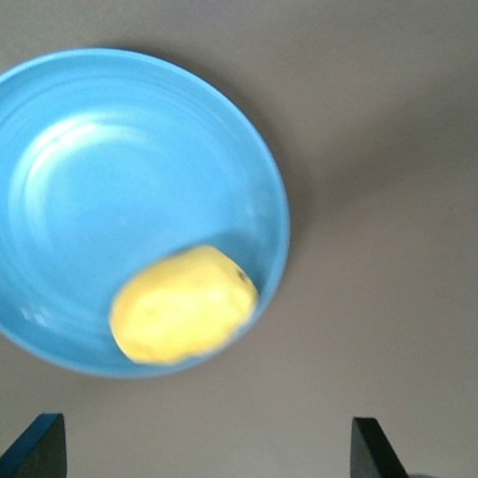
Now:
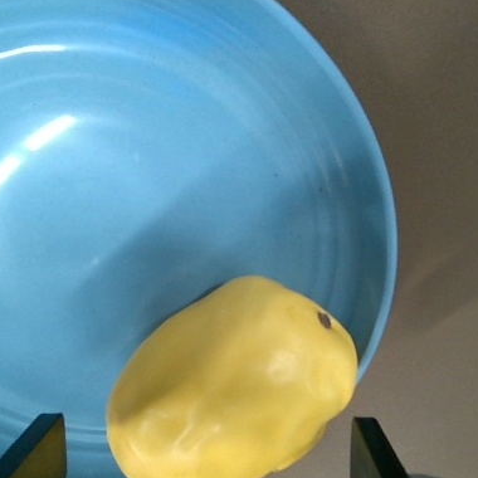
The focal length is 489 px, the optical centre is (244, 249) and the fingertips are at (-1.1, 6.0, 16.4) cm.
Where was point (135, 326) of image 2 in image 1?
[138, 260]
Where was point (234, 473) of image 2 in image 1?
[178, 347]
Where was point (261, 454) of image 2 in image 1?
[194, 337]
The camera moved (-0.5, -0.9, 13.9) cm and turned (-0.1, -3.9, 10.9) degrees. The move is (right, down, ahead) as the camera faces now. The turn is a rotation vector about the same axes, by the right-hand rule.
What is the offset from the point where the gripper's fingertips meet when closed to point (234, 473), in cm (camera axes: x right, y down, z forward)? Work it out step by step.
Same point in image 1: (178, 347)
Lens distortion: small
With the camera's turn undone = (178, 347) rotated by (0.1, 3.9, -10.9) degrees = (231, 353)
Parallax in y = 353 − 473 = -120 px
Pixels from centre = 353 − 249 = 104 px
Depth = (focal length × move down − pixels from centre × move ahead) / parallax = (489 × (-0.9) − 104 × 13.9) / (-120) = (-440.1 − 1445.6) / (-120) = -1885.7 / (-120) = 15.7 cm
Right of the camera = (x − centre x) × depth / focal length = (234 − 244) × 15.7 / 489 = -0.3 cm
Down from the camera = (y − centre y) × depth / focal length = (473 − 249) × 15.7 / 489 = 7.2 cm
From the fingertips = (right, down, depth) − fingertips = (-0.3, 7.2, 15.7) − (-1.1, 6.0, 16.4) = (0.8, 1.2, -0.7) cm
Between the fingers? maybe
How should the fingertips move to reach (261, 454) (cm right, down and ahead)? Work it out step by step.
Same point in image 1: (194, 337)
Lens distortion: small
With the camera's turn undone = (194, 337) rotated by (0.1, 3.9, -10.9) degrees = (245, 341)
Parallax in y = 341 − 454 = -113 px
Pixels from centre = 341 − 249 = 92 px
Depth = (focal length × move down − pixels from centre × move ahead) / parallax = (489 × (-0.9) − 92 × 13.9) / (-113) = (-440.1 − 1278.8) / (-113) = -1718.9 / (-113) = 15.2 cm
Right of the camera = (x − centre x) × depth / focal length = (261 − 244) × 15.2 / 489 = 0.5 cm
Down from the camera = (y − centre y) × depth / focal length = (454 − 249) × 15.2 / 489 = 6.4 cm
From the fingertips = (right, down, depth) − fingertips = (0.5, 6.4, 15.2) − (-1.1, 6.0, 16.4) = (1.6, 0.4, -1.2) cm
Between the fingers? yes
